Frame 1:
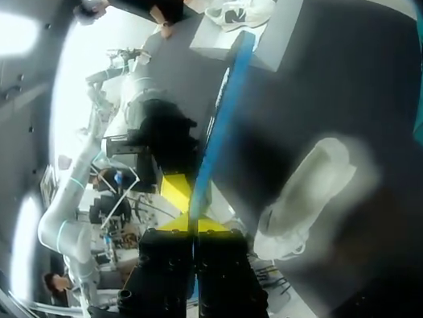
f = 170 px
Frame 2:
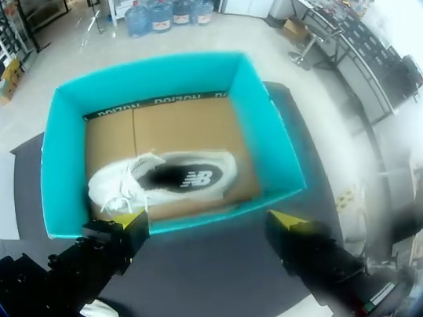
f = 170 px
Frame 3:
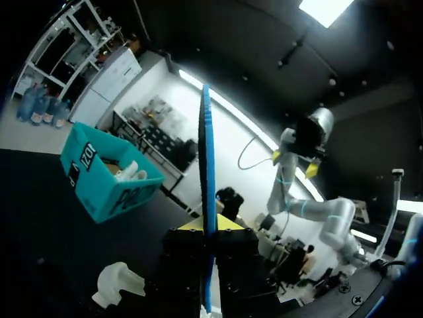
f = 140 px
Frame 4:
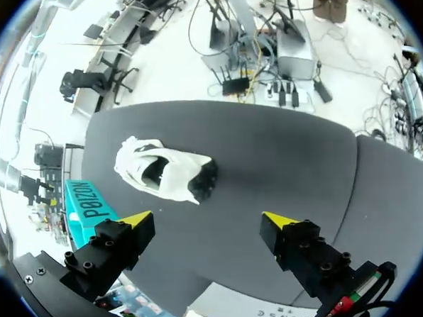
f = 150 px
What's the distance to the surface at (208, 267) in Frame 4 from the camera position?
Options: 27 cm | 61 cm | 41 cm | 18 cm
27 cm
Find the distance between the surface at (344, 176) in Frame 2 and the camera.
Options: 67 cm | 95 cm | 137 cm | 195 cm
137 cm
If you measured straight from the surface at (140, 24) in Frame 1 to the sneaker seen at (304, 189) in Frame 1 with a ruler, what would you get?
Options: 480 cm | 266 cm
480 cm
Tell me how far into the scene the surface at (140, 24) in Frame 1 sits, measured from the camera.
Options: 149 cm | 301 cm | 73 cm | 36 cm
301 cm
